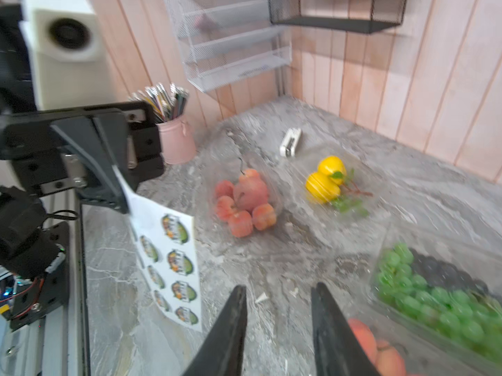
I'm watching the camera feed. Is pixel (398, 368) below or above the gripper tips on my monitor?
below
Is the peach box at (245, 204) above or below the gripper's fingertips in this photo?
above
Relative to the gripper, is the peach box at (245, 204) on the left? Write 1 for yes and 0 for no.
1
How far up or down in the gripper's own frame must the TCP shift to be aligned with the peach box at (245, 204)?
down by 170 mm
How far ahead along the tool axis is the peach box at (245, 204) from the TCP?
297 mm
